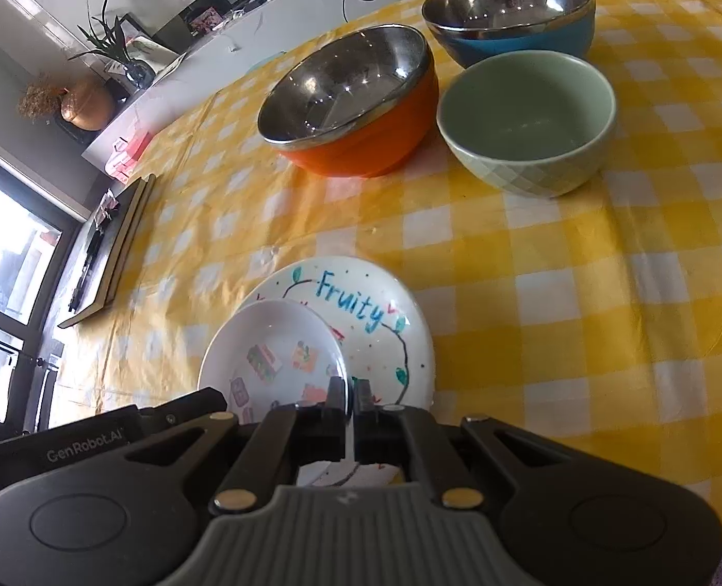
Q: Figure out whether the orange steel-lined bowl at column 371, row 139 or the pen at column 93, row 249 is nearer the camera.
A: The orange steel-lined bowl.
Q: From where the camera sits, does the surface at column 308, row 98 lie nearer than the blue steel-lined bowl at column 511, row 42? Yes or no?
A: No.
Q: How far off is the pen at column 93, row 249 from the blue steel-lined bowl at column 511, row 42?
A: 53.0 cm.
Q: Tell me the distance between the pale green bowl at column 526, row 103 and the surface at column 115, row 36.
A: 202.6 cm.
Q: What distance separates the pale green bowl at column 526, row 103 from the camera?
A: 19.4 cm.
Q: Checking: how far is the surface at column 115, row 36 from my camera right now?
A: 127.5 cm.
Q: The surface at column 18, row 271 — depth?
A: 197.1 cm.
